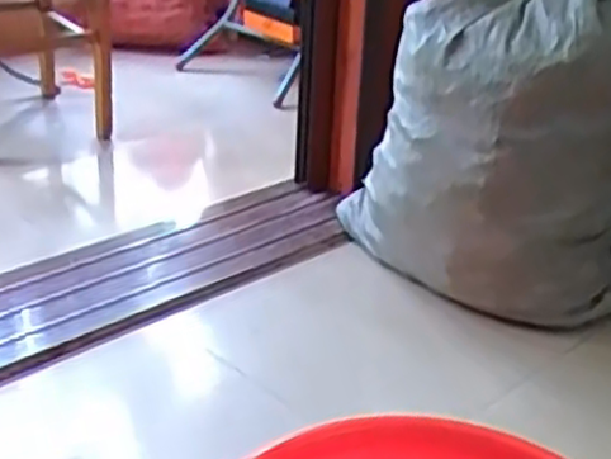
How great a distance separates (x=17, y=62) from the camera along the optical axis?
2244 millimetres

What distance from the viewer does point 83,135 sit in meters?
2.370

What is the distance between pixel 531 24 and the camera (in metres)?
1.395

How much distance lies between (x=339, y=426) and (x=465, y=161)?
0.791 m

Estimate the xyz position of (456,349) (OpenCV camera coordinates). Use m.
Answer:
(0.277, 0.219, 1.666)

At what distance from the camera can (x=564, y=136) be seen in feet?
4.695

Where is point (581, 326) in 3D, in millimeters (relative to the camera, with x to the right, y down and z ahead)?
(494, 173, 1630)

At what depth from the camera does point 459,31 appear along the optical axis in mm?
1452

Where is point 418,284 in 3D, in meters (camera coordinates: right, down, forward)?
(0.214, 0.104, 1.717)

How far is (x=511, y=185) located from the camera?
1.475 metres

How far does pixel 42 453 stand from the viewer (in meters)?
1.526

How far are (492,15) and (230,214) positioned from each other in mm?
793

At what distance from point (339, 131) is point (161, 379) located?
728 millimetres

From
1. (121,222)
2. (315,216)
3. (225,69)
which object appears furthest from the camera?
(225,69)

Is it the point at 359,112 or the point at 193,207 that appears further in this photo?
the point at 193,207

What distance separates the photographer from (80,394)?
1.526m

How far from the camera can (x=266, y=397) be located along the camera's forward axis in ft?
5.456

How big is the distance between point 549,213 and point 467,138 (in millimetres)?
199

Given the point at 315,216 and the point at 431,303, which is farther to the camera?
the point at 315,216

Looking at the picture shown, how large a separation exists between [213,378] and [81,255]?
0.349 m

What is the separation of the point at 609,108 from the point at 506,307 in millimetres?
409

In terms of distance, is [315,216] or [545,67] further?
[315,216]

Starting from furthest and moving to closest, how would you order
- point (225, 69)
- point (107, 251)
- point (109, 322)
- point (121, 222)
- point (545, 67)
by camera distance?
point (225, 69)
point (121, 222)
point (107, 251)
point (109, 322)
point (545, 67)
